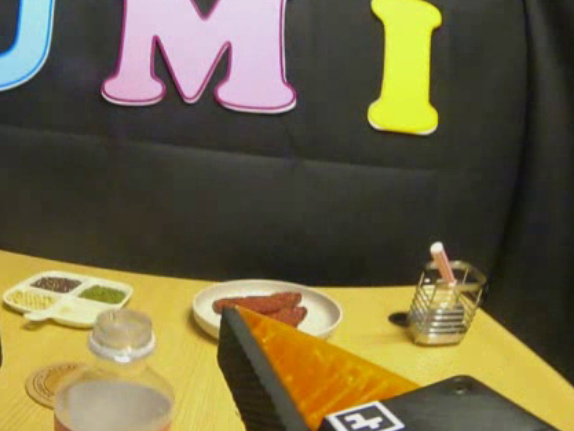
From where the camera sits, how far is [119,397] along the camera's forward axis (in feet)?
0.661

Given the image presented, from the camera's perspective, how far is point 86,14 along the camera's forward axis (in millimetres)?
660

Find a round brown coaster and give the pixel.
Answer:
[50,383]

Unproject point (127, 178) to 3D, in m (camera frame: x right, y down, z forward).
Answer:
(-0.270, -0.070, 0.730)

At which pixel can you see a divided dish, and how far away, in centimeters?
[66, 296], 54.1 centimeters

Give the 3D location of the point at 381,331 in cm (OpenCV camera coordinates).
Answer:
(14.3, 18.6, 61.2)

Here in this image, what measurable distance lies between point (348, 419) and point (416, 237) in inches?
31.84

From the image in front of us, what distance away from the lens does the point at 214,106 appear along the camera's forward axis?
73.5 centimetres

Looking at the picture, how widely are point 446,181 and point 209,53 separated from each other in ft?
1.723

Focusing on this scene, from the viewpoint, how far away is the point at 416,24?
78.3 centimetres

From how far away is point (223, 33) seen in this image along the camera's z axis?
2.343ft

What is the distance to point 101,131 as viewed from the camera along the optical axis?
70.6 centimetres

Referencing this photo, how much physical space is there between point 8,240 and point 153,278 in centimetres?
29.4

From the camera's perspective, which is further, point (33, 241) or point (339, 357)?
point (33, 241)

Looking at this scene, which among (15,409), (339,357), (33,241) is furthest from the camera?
(33,241)

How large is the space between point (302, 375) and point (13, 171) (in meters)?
0.766

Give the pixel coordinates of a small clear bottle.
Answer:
(112, 424)

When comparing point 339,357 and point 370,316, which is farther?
point 370,316

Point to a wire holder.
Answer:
[446, 300]

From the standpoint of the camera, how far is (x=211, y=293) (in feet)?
2.094

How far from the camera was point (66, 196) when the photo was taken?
71.8 centimetres
